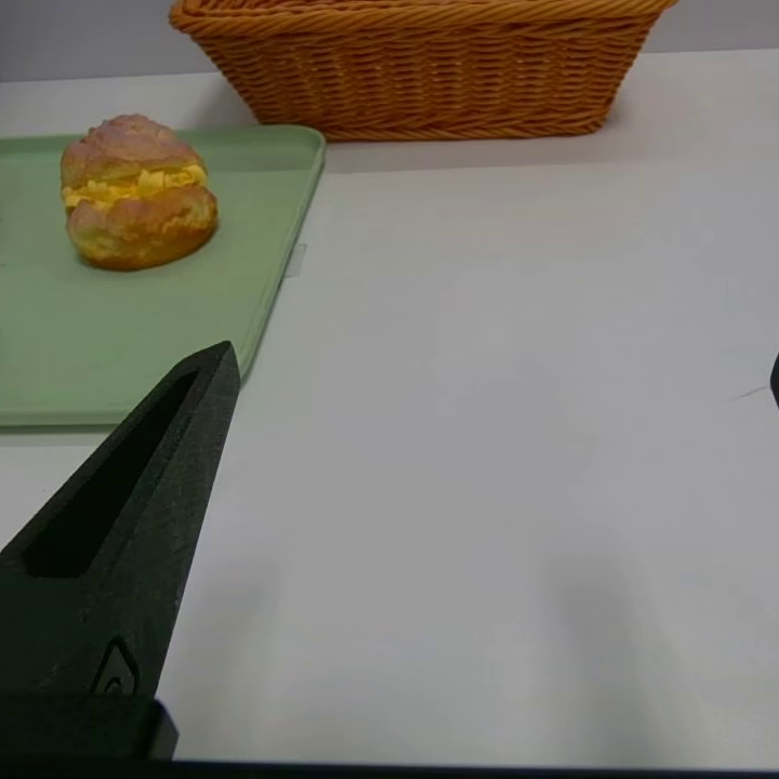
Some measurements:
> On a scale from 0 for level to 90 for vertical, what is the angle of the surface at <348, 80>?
65 deg.
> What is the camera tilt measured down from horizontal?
41 deg.
